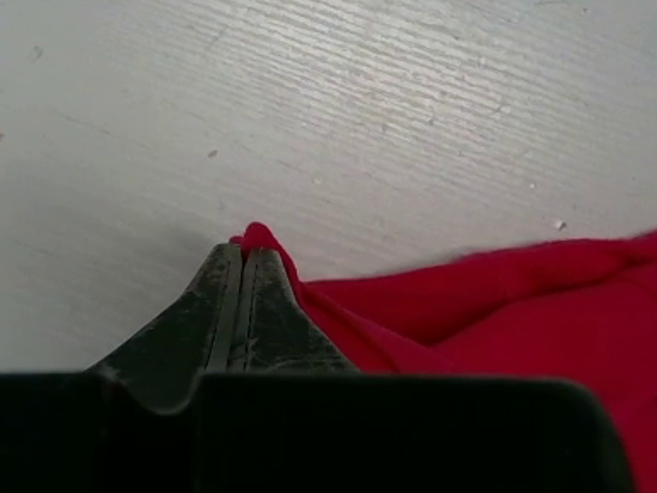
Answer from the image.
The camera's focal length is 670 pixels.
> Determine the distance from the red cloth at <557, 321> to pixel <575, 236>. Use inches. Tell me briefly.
Looks like 1.1 inches.
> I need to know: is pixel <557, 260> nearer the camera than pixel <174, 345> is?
No.
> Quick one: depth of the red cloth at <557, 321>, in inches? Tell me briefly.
About 8.6 inches.
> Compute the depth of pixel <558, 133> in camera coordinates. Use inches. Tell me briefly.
Somewhere near 8.7 inches.
